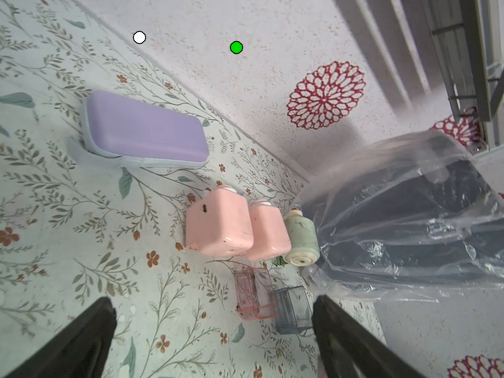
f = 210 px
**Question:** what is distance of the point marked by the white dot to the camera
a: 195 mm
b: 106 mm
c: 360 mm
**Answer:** c

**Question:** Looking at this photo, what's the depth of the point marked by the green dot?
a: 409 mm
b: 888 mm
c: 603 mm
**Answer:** a

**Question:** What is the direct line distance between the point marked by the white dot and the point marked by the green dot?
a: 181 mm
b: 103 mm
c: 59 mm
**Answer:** a

